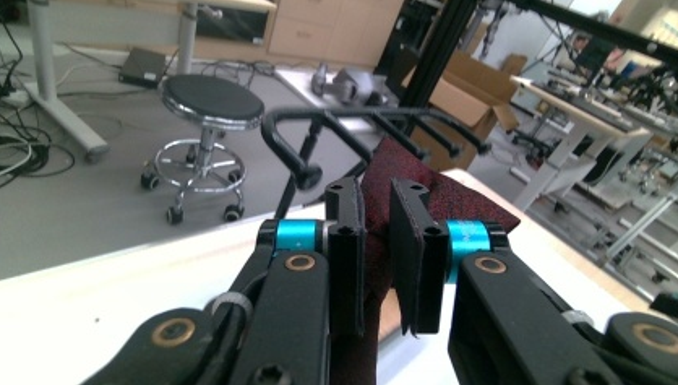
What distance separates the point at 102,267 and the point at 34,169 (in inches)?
47.44

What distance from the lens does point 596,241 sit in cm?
202.9

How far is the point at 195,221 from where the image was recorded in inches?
48.77

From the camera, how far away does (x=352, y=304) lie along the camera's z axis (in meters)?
0.080

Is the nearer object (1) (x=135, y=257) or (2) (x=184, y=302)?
(2) (x=184, y=302)

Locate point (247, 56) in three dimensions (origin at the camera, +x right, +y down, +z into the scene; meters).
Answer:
(-0.708, -1.050, 2.706)

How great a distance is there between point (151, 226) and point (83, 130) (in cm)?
52.0

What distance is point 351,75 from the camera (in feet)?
8.210

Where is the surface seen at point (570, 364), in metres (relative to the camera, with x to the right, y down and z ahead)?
(0.031, 0.023, 0.047)

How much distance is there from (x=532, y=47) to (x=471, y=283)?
617.7 centimetres

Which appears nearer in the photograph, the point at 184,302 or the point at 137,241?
the point at 184,302

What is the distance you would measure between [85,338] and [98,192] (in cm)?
115.6

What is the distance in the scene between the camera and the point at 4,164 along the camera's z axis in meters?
1.138

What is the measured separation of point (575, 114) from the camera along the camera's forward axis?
1696mm

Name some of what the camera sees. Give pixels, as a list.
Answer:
- dark red cloth [388,166]

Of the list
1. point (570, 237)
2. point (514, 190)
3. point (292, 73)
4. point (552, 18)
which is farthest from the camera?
point (292, 73)

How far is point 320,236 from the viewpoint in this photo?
0.269 feet

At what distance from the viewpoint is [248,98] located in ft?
3.916
